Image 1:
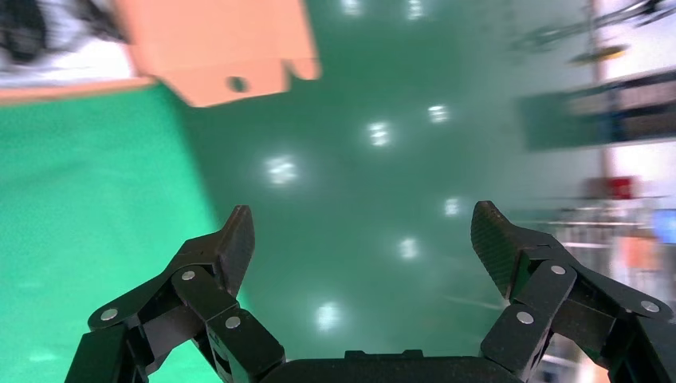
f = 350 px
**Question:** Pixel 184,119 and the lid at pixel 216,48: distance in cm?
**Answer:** Approx. 10.4 centimeters

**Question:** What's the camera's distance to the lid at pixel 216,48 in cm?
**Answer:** Approx. 43.3 centimeters

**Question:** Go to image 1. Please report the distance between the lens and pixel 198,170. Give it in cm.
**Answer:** Approx. 41.0 centimeters

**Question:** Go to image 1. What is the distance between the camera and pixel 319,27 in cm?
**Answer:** Approx. 53.4 centimeters

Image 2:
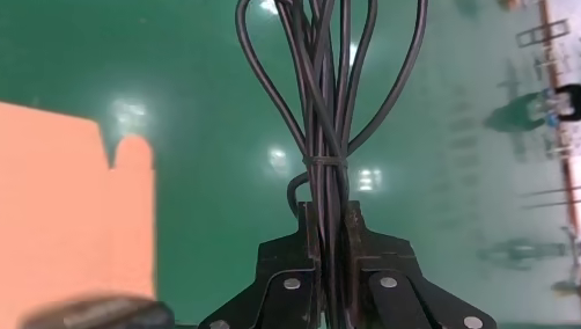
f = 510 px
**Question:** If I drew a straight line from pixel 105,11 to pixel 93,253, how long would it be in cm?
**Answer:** Approx. 30.5 centimeters

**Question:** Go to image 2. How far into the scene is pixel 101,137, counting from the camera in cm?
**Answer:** Approx. 58.7 centimeters

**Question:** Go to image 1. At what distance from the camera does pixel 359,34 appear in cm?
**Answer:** Approx. 58.3 centimeters

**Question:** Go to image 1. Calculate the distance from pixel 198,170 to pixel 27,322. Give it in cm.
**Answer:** Approx. 20.8 centimeters

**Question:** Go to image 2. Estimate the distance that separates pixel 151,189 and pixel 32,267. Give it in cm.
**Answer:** Approx. 17.4 centimeters

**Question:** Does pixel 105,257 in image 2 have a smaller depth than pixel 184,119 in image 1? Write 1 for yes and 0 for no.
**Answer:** 0

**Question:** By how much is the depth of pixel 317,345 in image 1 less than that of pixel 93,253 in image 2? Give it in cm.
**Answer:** 7.8 centimeters

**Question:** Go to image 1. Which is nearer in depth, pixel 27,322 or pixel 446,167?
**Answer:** Pixel 27,322

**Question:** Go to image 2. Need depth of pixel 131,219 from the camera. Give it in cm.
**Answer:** Approx. 59.4 centimeters

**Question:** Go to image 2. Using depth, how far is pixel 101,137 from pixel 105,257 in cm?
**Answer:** Approx. 13.8 centimeters

